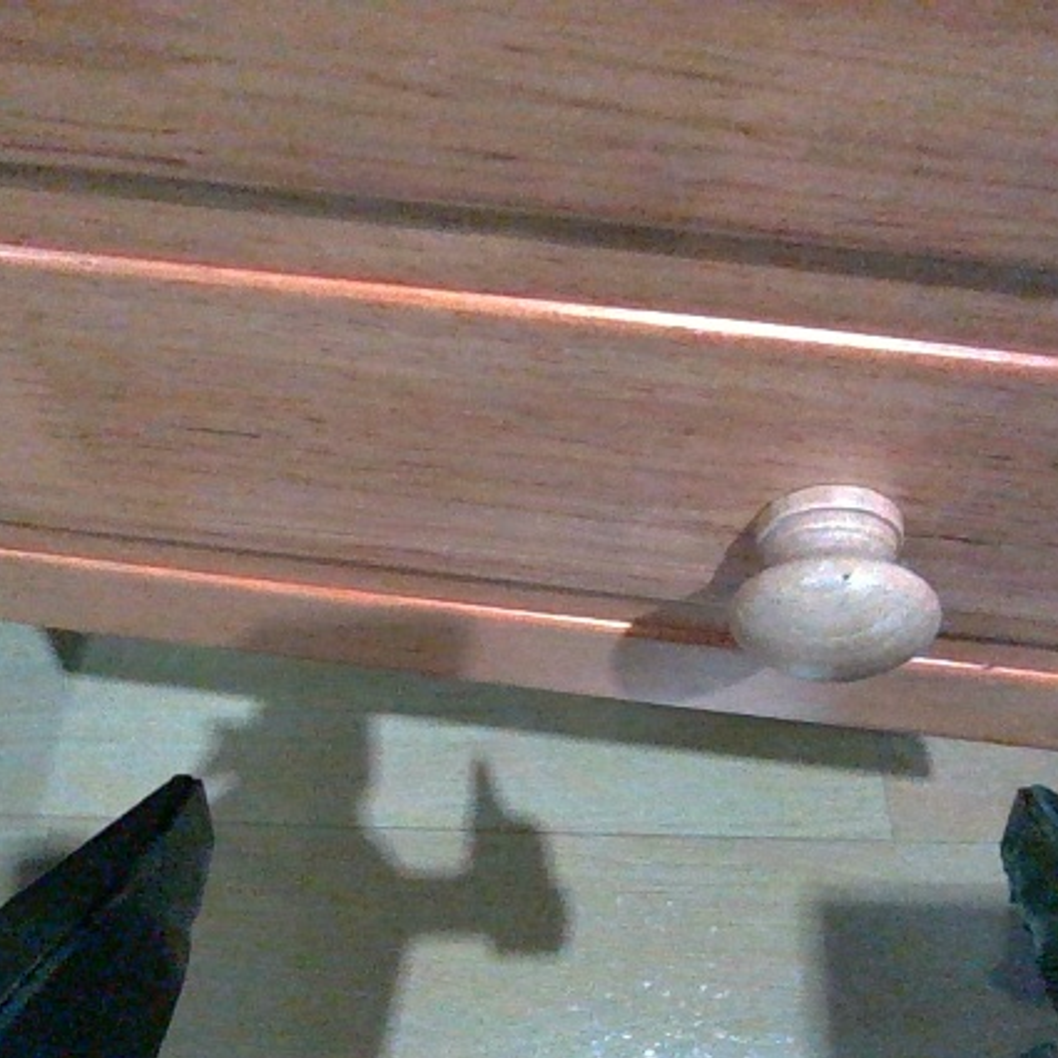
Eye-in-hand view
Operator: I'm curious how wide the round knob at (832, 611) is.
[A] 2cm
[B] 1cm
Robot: [A] 2cm
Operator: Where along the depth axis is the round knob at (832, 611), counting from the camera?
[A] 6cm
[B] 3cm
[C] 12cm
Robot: [C] 12cm
